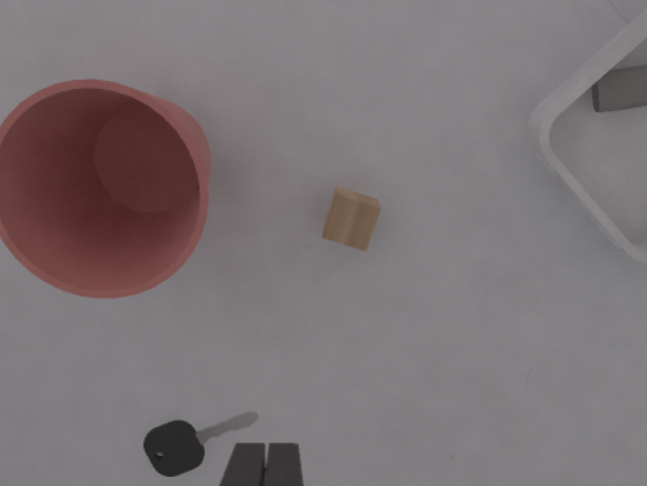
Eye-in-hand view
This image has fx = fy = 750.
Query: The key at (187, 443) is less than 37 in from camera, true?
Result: yep
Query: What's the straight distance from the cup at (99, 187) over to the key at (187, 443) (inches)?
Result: 5.4
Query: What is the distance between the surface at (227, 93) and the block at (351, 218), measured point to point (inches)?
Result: 3.1
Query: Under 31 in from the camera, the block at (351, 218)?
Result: yep
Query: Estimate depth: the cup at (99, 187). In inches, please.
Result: 13.5
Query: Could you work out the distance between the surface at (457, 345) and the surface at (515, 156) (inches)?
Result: 3.8
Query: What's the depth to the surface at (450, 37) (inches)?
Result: 13.1
